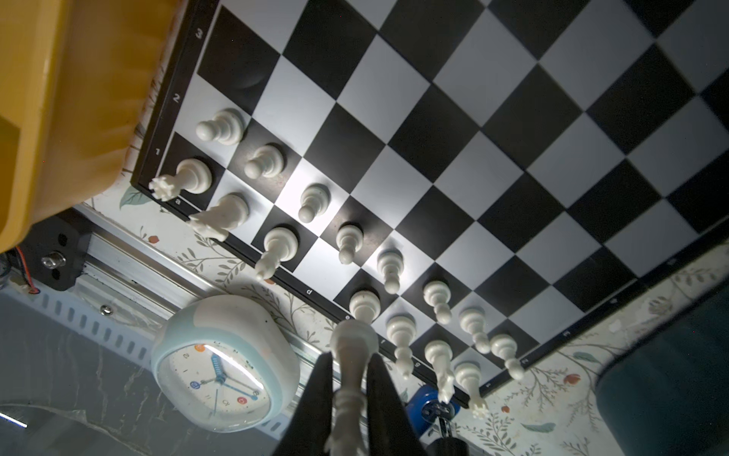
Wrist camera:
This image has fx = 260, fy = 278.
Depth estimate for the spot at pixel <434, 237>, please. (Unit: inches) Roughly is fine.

6

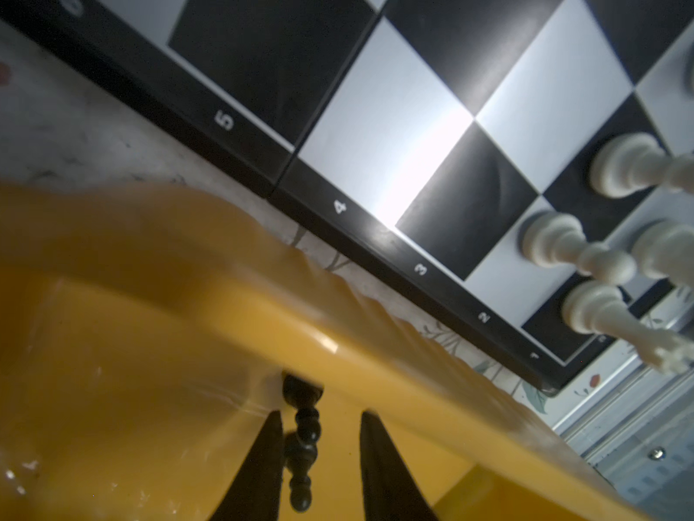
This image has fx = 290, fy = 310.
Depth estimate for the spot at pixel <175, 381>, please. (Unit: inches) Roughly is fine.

4

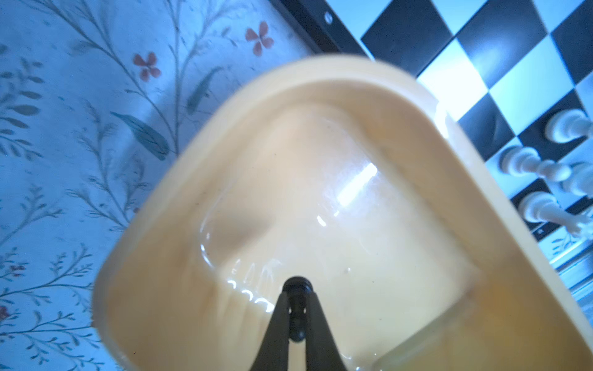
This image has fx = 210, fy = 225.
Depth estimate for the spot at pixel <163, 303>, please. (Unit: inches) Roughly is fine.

4

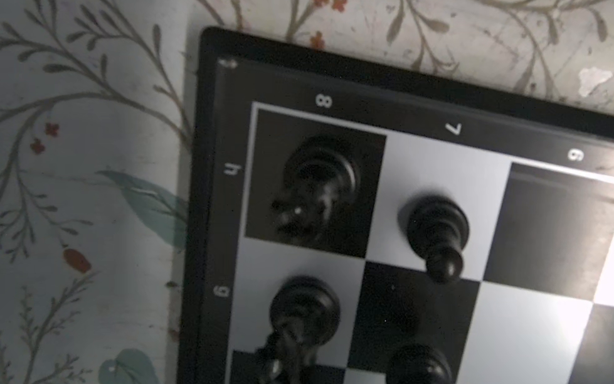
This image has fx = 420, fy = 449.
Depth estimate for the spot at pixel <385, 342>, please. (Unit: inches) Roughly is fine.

5

